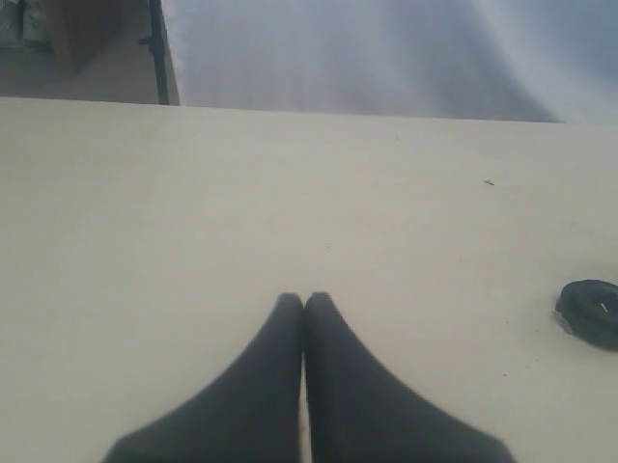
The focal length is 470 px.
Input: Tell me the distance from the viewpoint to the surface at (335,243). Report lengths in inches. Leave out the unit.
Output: 17.2
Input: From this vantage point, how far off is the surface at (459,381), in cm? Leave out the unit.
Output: 32.1
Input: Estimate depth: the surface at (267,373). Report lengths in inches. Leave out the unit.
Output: 3.0
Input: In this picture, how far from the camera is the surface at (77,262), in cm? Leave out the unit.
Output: 38.9
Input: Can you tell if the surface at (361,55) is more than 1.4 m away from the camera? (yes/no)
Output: no
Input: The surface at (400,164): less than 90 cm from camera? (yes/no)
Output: yes
